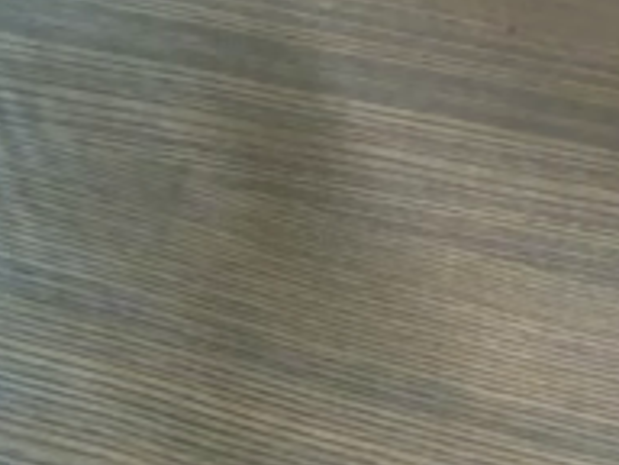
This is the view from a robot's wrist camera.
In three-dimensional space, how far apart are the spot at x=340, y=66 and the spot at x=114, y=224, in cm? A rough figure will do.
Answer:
9
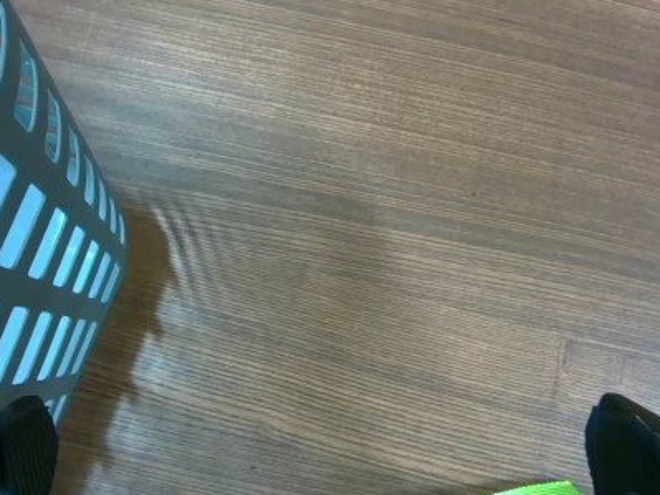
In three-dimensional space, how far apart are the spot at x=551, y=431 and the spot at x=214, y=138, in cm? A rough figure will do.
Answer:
27
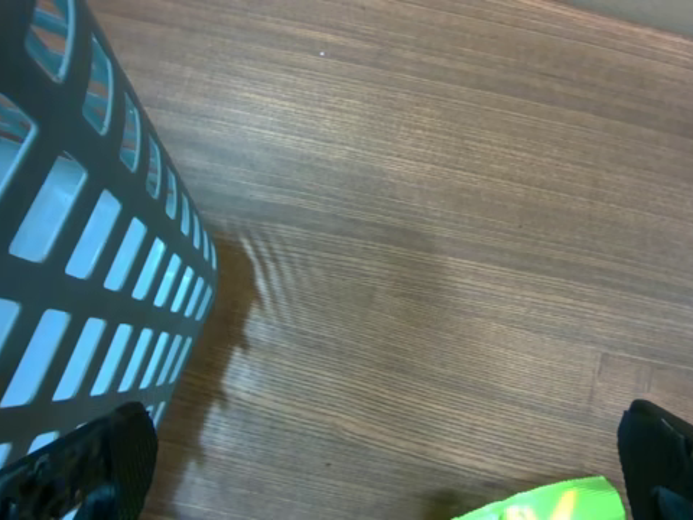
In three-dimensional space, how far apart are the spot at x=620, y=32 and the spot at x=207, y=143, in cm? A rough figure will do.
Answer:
35
